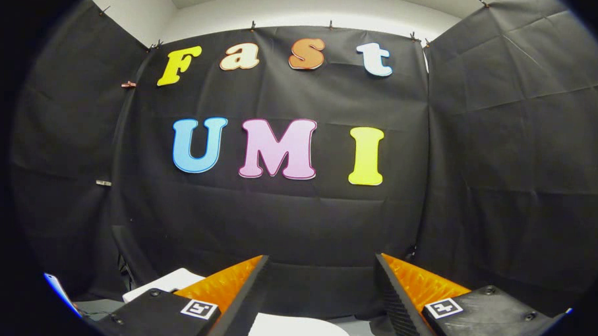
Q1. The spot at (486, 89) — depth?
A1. roughly 56 cm

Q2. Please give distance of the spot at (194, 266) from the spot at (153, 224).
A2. roughly 38 cm

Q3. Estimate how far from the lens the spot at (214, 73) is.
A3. roughly 106 cm

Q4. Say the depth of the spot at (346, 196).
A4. roughly 97 cm

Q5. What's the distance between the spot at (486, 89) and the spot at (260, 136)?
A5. roughly 109 cm

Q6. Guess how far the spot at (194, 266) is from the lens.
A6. roughly 102 cm

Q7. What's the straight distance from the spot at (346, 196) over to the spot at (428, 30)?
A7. roughly 150 cm

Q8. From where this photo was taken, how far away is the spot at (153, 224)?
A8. roughly 103 cm

